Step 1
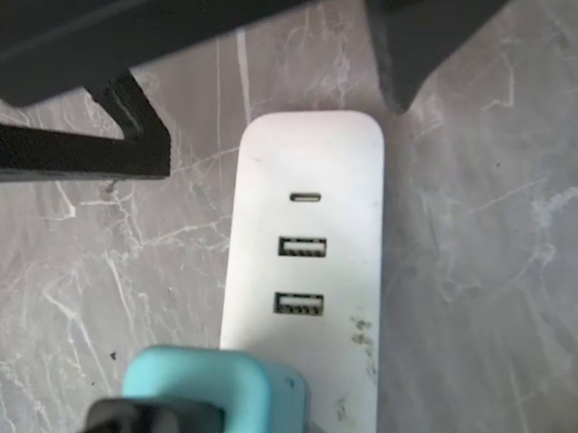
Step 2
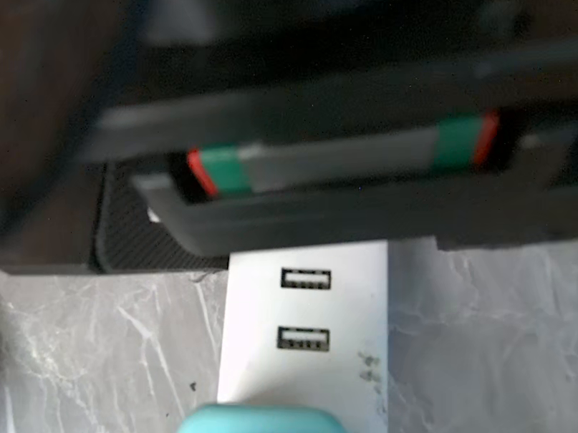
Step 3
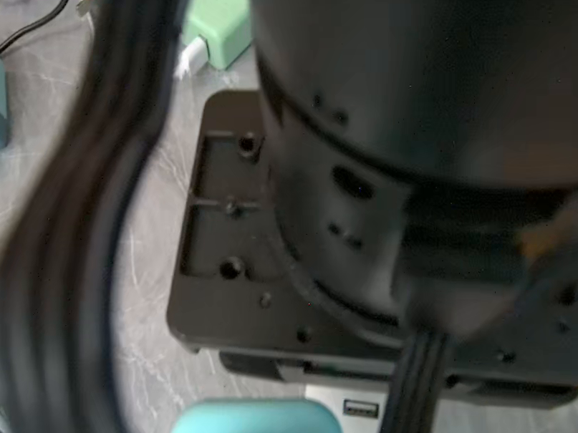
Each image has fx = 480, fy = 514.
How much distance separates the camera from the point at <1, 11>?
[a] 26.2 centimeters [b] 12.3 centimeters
a
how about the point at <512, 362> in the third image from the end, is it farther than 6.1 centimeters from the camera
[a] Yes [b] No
a
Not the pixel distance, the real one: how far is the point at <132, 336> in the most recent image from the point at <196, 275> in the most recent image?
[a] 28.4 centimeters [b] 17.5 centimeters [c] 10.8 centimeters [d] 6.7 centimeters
c
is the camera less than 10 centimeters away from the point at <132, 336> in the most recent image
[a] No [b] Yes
a
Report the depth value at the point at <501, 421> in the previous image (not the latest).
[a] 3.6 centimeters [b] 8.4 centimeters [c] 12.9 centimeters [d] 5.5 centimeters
c
